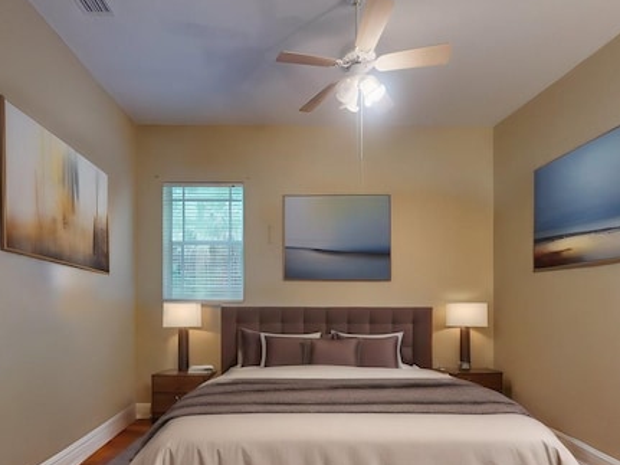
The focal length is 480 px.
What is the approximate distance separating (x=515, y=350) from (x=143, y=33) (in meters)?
4.08

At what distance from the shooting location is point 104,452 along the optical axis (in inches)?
146

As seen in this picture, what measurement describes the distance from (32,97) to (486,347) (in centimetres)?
449

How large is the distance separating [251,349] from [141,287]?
4.70ft

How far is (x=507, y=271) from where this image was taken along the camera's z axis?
4727 millimetres

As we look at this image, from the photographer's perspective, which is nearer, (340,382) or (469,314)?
(340,382)

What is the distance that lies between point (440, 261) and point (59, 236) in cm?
354

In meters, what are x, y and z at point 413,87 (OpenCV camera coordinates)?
(0.88, -1.21, 4.16)

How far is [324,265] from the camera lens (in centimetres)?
499

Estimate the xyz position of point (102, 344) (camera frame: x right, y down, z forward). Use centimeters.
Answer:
(-175, 96, 405)

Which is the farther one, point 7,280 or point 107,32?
point 107,32

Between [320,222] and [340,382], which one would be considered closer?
[340,382]

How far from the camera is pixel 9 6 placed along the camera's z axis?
2901mm

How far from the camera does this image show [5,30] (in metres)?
2.84

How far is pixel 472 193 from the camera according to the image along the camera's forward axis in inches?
202

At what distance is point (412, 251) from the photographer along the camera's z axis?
5039 millimetres

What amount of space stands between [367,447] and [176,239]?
3538mm

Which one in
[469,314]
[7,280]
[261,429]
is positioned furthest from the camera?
[469,314]

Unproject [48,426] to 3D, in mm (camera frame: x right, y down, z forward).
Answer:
(-1707, 1272, 3079)

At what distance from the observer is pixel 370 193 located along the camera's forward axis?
509 cm

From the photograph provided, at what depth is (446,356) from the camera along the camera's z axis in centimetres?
487

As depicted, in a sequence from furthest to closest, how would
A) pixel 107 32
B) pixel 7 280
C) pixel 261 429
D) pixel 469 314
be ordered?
pixel 469 314 → pixel 107 32 → pixel 7 280 → pixel 261 429

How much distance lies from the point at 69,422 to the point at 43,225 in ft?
4.69
